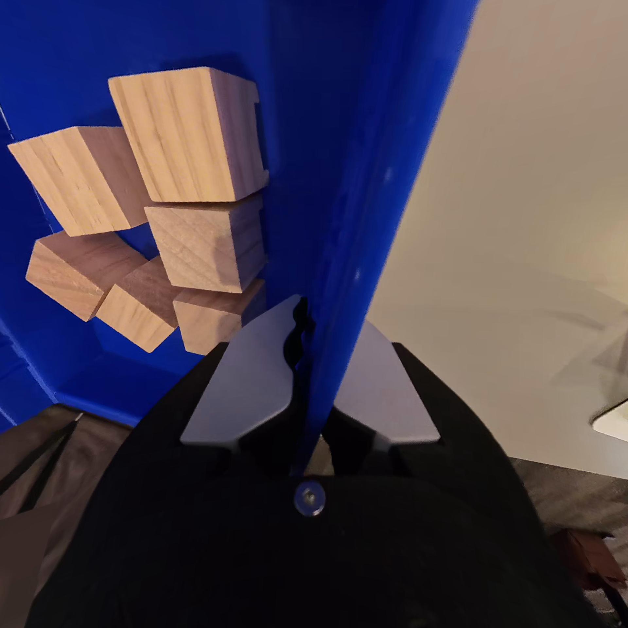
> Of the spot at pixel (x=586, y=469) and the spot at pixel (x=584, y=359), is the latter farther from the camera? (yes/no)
No
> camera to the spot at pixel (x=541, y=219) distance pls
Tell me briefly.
That's 25.3cm.
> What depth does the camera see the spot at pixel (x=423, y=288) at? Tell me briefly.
About 30.5cm.
